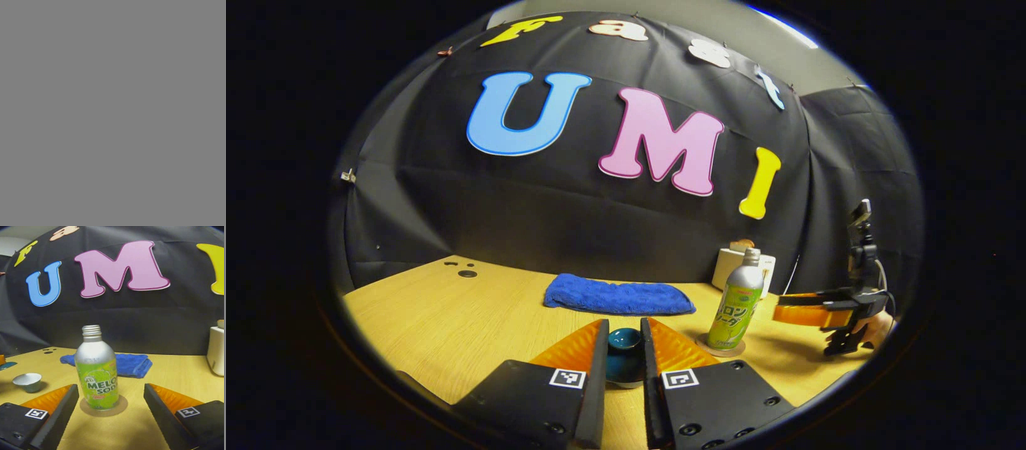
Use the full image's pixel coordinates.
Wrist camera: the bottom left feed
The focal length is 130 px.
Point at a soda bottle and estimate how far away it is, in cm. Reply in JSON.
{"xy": [96, 369], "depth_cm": 17.8}
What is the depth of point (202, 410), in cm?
6.4
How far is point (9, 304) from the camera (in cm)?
76.3
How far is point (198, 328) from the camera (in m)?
0.400
